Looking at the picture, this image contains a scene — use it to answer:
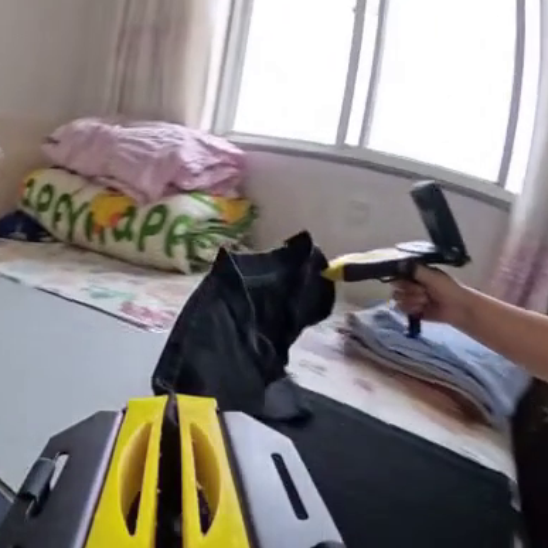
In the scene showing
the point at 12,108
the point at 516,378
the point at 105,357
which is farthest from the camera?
the point at 12,108

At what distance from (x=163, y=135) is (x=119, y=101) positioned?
116.4 centimetres

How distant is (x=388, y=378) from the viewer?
1.328 meters

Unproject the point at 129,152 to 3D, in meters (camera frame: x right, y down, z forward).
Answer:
(-0.786, -0.738, 2.208)

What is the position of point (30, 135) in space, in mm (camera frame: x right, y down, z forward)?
(-1895, -1282, 2878)

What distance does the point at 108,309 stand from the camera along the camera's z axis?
1.359 metres

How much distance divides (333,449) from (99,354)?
2.081 feet

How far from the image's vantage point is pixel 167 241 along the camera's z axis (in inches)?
82.76

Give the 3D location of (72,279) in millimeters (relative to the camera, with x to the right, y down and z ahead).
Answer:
(-900, -9, 1668)

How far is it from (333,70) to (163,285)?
6.928 feet

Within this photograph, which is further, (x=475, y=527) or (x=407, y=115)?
(x=407, y=115)

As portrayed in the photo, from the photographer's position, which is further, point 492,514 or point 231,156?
point 231,156

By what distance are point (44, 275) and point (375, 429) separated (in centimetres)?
157.1

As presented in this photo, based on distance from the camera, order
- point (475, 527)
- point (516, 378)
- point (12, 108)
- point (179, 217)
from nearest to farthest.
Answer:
1. point (475, 527)
2. point (516, 378)
3. point (179, 217)
4. point (12, 108)

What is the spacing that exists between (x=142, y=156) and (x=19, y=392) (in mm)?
1758

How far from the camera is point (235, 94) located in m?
3.265

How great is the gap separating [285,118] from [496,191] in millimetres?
1619

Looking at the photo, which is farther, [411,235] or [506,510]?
[411,235]

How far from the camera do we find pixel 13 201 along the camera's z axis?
8.847ft

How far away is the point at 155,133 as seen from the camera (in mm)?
2324

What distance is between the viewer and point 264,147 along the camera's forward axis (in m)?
2.770

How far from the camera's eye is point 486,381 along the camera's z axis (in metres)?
1.193

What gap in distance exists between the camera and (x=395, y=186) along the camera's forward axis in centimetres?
249.6
